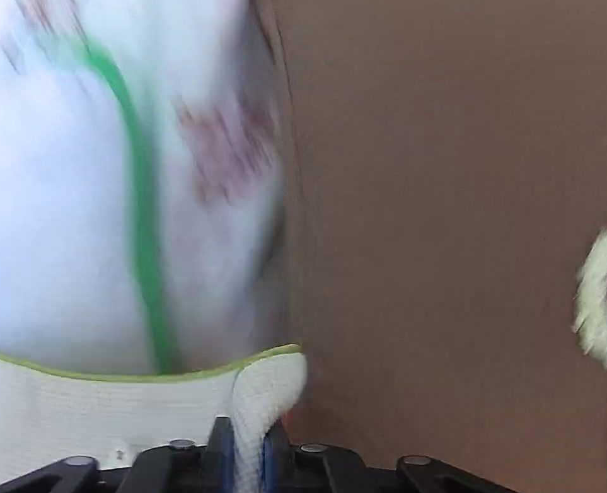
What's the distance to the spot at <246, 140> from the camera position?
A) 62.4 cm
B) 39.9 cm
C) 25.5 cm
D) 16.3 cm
C
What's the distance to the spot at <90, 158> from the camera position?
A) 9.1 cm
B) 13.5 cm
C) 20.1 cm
C
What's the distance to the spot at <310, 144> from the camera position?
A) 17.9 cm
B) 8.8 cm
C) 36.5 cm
A
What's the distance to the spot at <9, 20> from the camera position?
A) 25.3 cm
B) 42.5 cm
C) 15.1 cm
A
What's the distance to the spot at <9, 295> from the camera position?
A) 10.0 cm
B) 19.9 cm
B
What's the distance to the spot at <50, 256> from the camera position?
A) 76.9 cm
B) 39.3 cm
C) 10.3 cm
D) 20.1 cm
D
